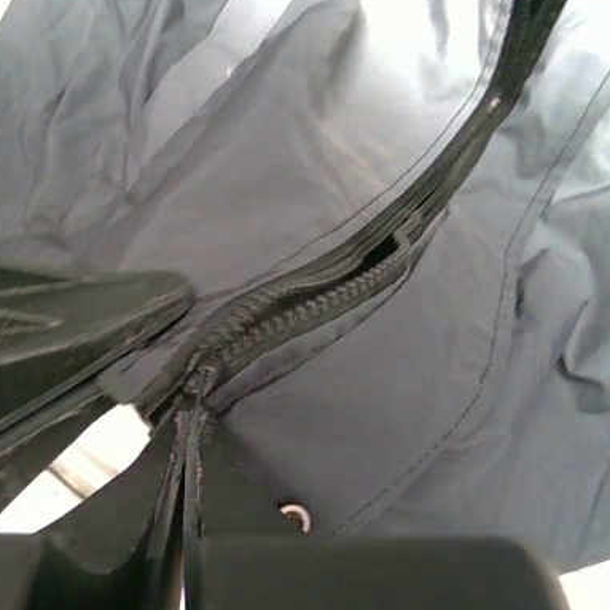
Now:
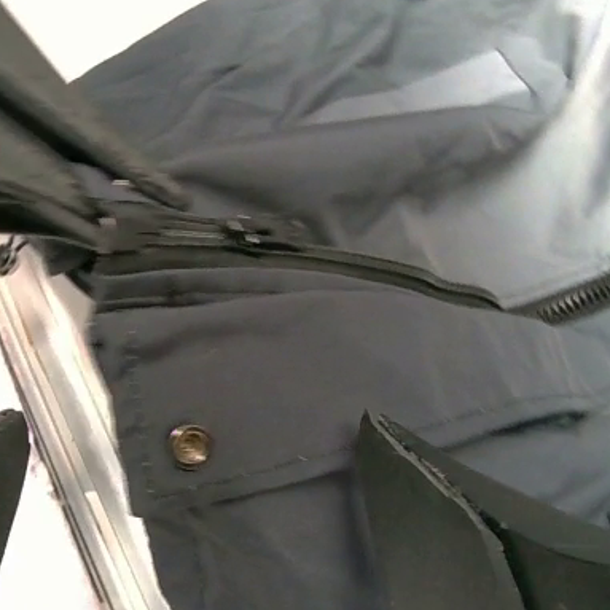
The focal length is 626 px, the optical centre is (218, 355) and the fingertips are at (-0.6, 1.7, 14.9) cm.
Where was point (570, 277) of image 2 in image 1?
[456, 119]
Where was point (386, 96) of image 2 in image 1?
[206, 45]
